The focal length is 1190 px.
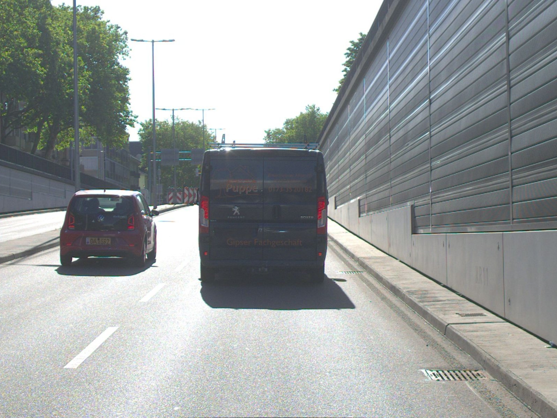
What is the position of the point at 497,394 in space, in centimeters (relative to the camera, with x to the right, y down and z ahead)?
(166, 140, 906)

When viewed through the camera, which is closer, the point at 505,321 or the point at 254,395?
the point at 254,395

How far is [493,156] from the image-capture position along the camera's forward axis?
13.9 meters

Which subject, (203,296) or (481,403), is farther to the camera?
(203,296)

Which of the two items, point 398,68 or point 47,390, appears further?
point 398,68

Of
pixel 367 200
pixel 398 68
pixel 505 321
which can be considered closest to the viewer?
pixel 505 321

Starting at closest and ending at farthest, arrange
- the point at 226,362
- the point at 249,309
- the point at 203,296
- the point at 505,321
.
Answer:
the point at 226,362 → the point at 505,321 → the point at 249,309 → the point at 203,296

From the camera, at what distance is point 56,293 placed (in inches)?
679

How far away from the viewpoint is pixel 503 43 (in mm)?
13250

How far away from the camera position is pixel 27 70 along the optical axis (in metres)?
79.0

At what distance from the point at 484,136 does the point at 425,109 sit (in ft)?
18.9

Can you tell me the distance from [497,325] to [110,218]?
36.2ft

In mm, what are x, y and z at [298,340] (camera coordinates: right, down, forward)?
(203, 1343, 12269)

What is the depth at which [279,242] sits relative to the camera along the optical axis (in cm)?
1823

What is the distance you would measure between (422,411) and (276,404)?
3.52 ft

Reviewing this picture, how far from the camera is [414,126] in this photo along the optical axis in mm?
21878

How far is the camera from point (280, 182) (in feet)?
59.6

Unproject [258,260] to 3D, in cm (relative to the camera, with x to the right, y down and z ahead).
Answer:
(-31, 77, 1818)

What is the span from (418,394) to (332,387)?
75 cm

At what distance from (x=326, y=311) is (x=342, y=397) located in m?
6.18

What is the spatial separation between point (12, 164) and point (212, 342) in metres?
53.7

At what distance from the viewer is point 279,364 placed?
10.7 metres

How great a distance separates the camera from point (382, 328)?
13.4 m
